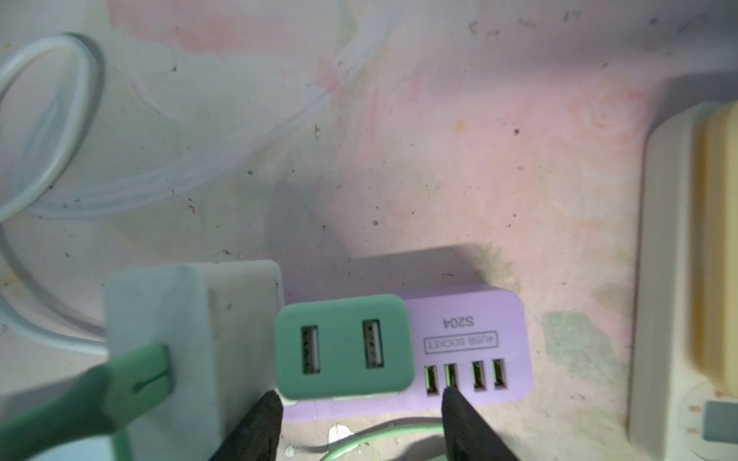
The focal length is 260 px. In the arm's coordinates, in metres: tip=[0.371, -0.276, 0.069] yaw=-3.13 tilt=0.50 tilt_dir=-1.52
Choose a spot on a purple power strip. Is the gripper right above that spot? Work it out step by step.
Purple power strip: pixel (467, 322)
Spot straight below the gripper: (363, 342)
Offset right in the image ≈ 0.049 m
Offset up in the image ≈ 0.017 m
Image right, in the arm's axes = (cos(yaw), sin(yaw)) = (cos(-3.13), sin(-3.13)) = (-1.000, -0.012)
Image up, in the arm's axes = (-sin(yaw), cos(yaw)) = (0.012, -1.000)
Move = offset right × image right + offset up × image up = 0.049 × (-1.000, -0.012) + 0.017 × (0.012, -1.000) = (-0.049, -0.018) m
Goal = tip + move = (0.371, -0.276) + (-0.049, -0.018) = (0.322, -0.294) m
Length of the move = √((-0.049)² + (-0.018)²) = 0.052 m
Lined up (within 0.02 m)? 0.052 ≥ 0.02, so no
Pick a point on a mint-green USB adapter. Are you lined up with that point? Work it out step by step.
Mint-green USB adapter: pixel (344, 348)
Spot straight below the gripper: (363, 342)
Offset right in the image ≈ -0.005 m
Offset up in the image ≈ 0.021 m (measured parallel to the ground, though from here the point appears below the landing spot)
Image right, in the arm's axes = (cos(yaw), sin(yaw)) = (cos(-3.13), sin(-3.13)) = (-1.000, -0.012)
Image up, in the arm's axes = (-sin(yaw), cos(yaw)) = (0.012, -1.000)
Move = offset right × image right + offset up × image up = -0.005 × (-1.000, -0.012) + 0.021 × (0.012, -1.000) = (0.005, -0.021) m
Goal = tip + move = (0.371, -0.276) + (0.005, -0.021) = (0.376, -0.297) m
Length of the move = √(0.005² + (-0.021)²) = 0.022 m
Lined up (within 0.02 m)? 0.022 ≥ 0.02, so no
